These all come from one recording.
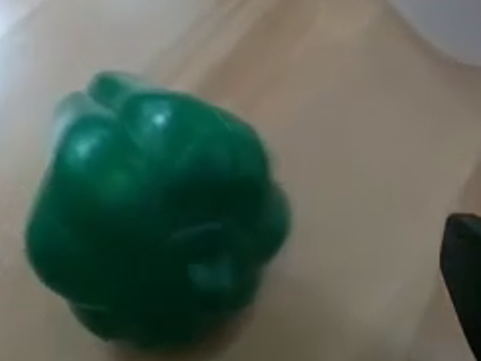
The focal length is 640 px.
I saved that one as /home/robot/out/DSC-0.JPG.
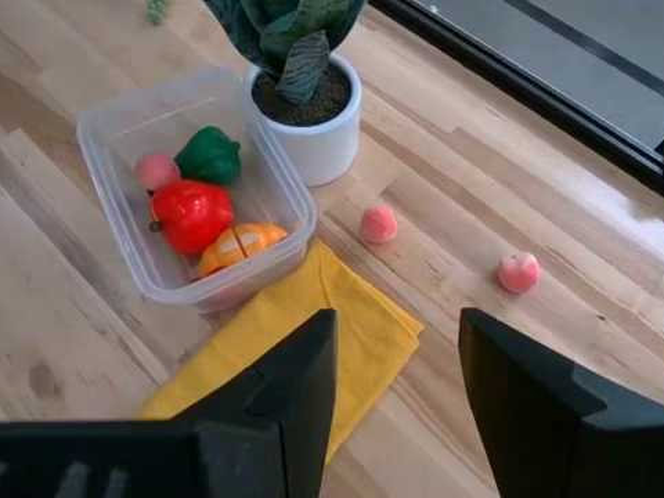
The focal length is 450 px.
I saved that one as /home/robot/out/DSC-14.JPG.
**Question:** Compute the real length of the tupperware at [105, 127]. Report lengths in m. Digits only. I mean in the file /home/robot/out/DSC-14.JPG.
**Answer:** 0.174

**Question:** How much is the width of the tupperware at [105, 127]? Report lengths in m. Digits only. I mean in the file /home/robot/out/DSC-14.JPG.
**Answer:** 0.124

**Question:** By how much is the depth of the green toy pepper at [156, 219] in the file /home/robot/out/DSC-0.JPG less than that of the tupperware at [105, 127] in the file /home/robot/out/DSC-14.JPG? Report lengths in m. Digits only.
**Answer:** 0.230

